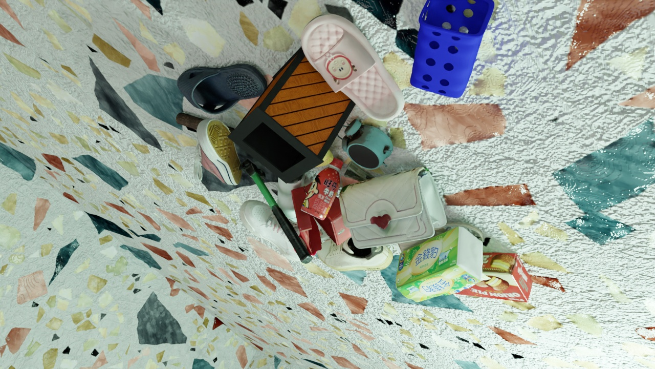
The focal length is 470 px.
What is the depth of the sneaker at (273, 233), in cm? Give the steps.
Edges: (256, 200), (291, 260)
Physical size across the view ≈ 18.3 cm
Apparent size = sqrt((291 - 256)^2 + (260 - 200)^2) = 69 px
Distance = focal length * physical size / apparent size = 470 * 18.3 / 69 = 124.7 cm
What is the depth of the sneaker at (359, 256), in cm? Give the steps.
Edges: (317, 255), (392, 253)
Physical size across the view ≈ 20.9 cm
Apparent size = sqrt((392 - 317)^2 + (255 - 253)^2) = 75 px
Distance = focal length * physical size / apparent size = 470 * 20.9 / 75 = 131.0 cm
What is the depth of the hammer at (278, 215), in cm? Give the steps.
Edges: (245, 161), (308, 262)
Physical size across the view ≈ 28.9 cm
Apparent size = sqrt((308 - 245)^2 + (262 - 161)^2) = 119 px
Distance = focal length * physical size / apparent size = 470 * 28.9 / 119 = 114.1 cm
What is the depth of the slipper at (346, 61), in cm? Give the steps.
Edges: (312, 19), (394, 118)
Physical size across the view ≈ 21.4 cm
Apparent size = sqrt((394 - 312)^2 + (118 - 19)^2) = 129 px
Distance = focal length * physical size / apparent size = 470 * 21.4 / 129 = 78.0 cm
